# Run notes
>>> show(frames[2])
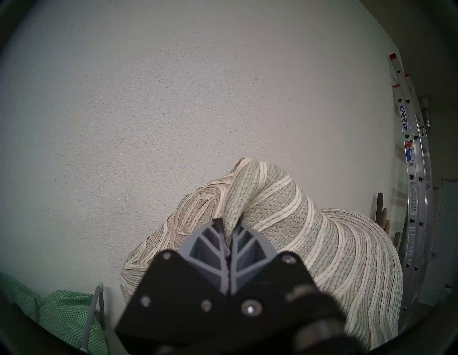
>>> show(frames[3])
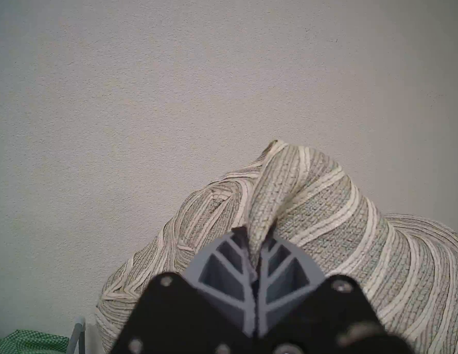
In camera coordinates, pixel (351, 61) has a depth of 0.622m.
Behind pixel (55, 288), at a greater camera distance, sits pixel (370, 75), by 0.172m.
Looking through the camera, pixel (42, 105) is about 0.445m away.
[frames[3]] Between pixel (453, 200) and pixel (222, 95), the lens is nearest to pixel (222, 95).
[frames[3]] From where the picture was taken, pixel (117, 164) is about 0.491m away.
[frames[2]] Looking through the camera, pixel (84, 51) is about 0.398m away.
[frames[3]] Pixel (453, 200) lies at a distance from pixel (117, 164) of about 1.093m.
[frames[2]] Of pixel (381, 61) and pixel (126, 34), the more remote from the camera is pixel (381, 61).
